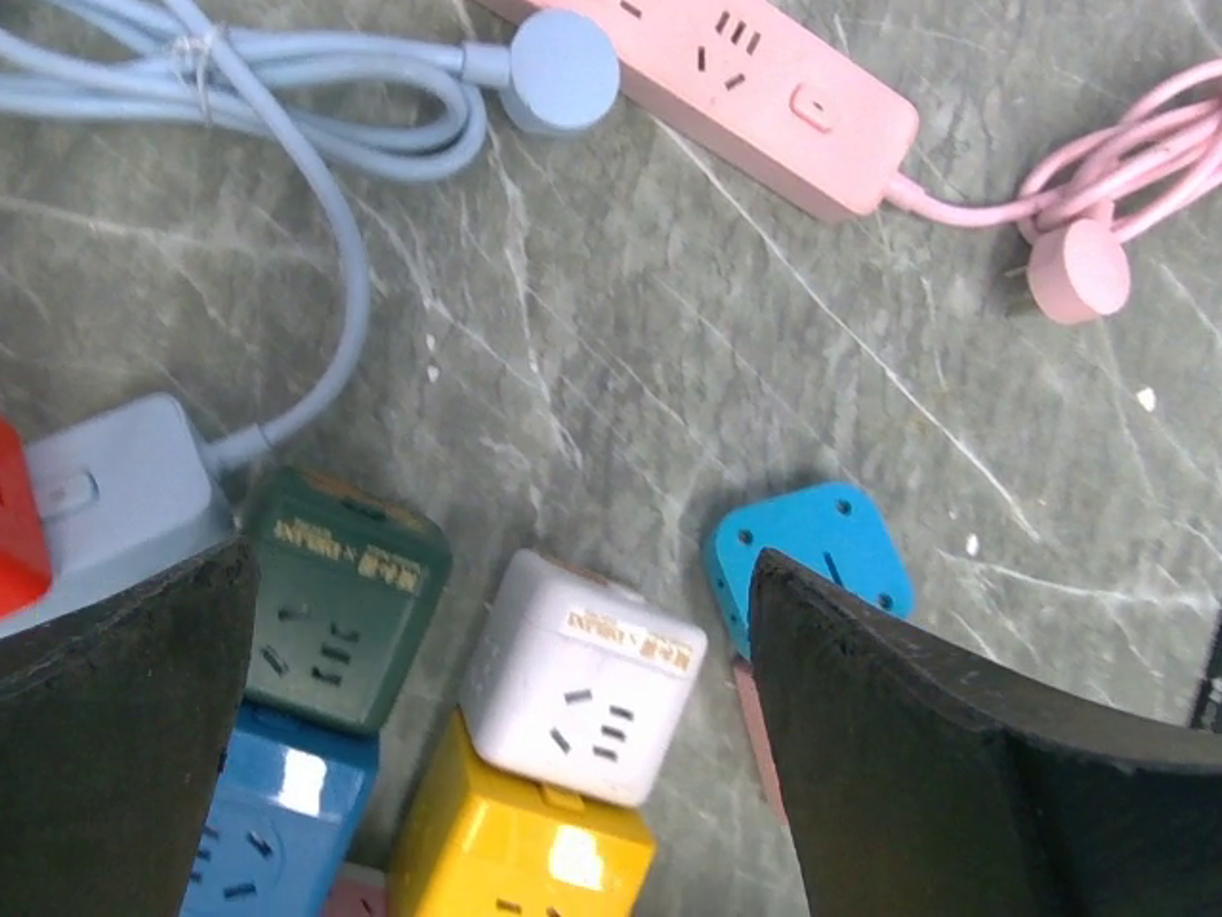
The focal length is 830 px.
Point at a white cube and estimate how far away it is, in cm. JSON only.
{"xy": [587, 660], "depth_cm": 23.5}
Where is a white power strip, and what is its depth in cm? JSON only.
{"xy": [136, 511], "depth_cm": 22.8}
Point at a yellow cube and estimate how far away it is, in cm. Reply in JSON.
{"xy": [512, 849], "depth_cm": 22.4}
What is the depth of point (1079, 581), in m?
0.345
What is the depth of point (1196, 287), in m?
0.357
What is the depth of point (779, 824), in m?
0.316
